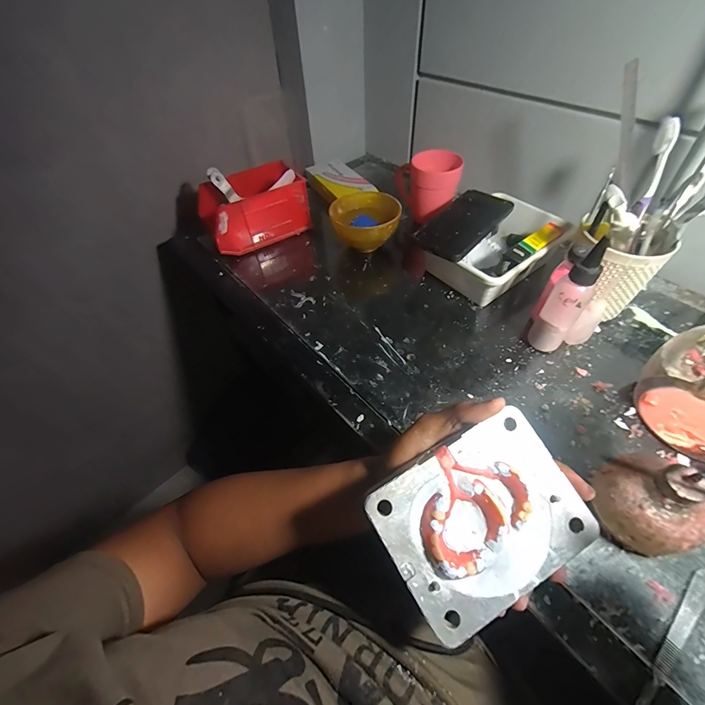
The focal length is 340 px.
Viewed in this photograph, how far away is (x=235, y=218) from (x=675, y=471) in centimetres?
58.1

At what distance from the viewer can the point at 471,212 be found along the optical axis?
1.618 ft

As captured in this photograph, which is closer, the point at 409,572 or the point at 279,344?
the point at 409,572

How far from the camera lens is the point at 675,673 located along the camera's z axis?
241mm

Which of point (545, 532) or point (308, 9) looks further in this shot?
point (308, 9)

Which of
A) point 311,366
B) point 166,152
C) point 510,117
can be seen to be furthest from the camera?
point 166,152

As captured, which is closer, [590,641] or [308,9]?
[590,641]

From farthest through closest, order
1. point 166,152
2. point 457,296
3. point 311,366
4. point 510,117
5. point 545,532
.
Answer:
point 166,152 → point 510,117 → point 457,296 → point 311,366 → point 545,532

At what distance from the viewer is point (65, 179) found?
0.605 metres

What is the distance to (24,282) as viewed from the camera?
1.834ft

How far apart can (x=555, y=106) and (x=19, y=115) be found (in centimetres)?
75.3

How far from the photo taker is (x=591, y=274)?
336 mm

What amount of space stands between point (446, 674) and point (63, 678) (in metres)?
0.244

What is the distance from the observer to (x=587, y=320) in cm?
39.6

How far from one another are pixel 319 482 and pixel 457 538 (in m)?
0.133

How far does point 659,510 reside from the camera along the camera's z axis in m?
0.265

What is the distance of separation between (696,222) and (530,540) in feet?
1.579

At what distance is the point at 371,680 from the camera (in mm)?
241

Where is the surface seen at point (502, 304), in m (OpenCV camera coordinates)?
(0.220, -0.071, 0.501)

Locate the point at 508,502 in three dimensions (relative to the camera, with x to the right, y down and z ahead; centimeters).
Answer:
(11.5, 11.1, 25.2)

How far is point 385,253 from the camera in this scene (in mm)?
586

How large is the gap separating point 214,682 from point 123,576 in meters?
0.132

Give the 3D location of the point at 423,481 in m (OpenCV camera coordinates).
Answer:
(0.052, 0.094, 0.250)
